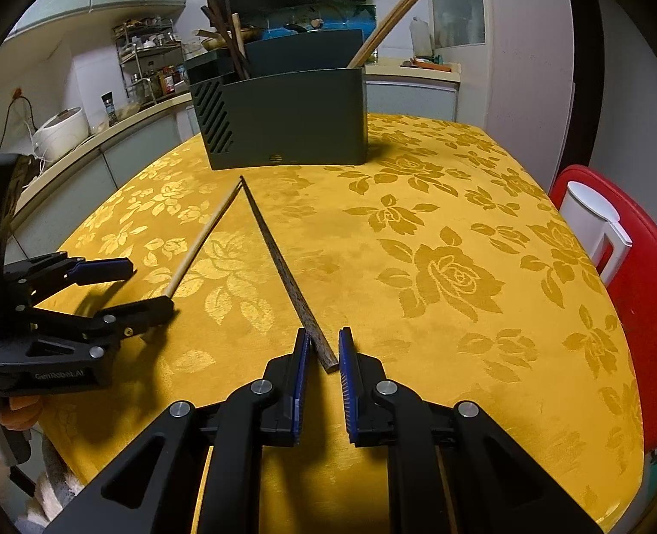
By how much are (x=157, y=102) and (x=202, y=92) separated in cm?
120.7

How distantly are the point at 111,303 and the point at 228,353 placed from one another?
0.417ft

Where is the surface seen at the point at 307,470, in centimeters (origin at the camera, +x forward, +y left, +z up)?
(8.6, 0.8, -8.4)

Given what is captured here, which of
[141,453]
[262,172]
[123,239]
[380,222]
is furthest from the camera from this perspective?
[262,172]

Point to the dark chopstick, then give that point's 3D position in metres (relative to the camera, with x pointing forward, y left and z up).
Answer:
(279, 257), at (0.180, 0.033, 0.006)

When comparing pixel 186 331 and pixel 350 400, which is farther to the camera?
pixel 186 331

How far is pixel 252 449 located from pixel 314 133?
0.29 meters

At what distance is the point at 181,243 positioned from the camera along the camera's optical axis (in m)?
0.20

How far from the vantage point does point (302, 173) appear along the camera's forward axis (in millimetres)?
279

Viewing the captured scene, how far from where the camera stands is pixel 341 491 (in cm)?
7.8

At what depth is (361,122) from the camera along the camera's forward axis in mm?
254

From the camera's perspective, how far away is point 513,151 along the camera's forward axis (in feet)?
1.98

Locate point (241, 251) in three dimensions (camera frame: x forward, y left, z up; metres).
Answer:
(0.188, 0.064, 0.012)

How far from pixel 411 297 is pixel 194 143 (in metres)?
0.54

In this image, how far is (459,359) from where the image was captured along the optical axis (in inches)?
4.59

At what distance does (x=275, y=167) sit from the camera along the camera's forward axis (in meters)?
0.30

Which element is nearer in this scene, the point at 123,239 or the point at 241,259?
the point at 241,259

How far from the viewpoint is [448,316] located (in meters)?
0.14
